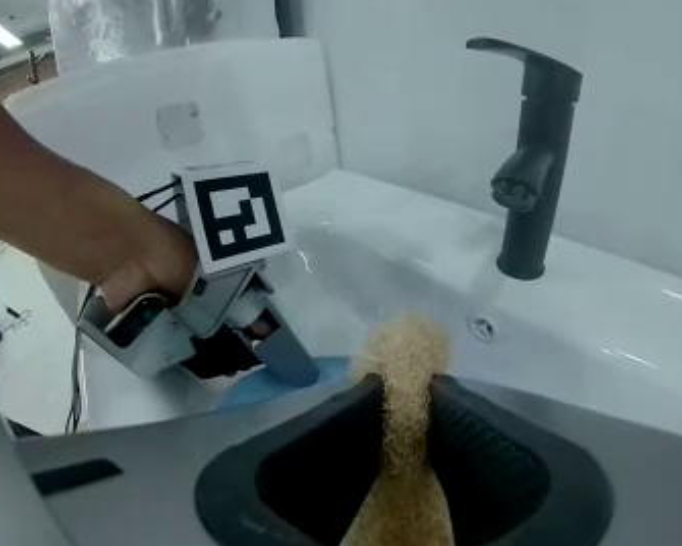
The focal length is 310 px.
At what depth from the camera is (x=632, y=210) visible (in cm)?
21.4

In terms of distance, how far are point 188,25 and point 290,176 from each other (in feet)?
0.95

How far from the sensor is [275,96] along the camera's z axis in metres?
0.44

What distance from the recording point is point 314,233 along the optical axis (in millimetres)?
383

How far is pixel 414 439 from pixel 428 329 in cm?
4.1

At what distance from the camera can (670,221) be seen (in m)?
0.18

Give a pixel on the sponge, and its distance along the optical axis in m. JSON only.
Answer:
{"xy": [402, 487], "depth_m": 0.108}

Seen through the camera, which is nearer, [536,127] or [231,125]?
[536,127]

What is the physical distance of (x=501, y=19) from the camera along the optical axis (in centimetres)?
22.6

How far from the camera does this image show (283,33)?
19.43 inches

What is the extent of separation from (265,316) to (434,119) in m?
0.32

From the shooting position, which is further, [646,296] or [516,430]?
[646,296]

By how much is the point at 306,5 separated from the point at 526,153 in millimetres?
507

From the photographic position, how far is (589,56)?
7.11 inches

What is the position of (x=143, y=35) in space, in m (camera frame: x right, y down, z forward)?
(-0.307, -0.323, 0.345)

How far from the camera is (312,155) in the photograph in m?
0.51

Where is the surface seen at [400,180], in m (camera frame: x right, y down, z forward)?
(0.089, -0.142, 0.452)

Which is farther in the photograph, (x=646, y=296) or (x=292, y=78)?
(x=292, y=78)
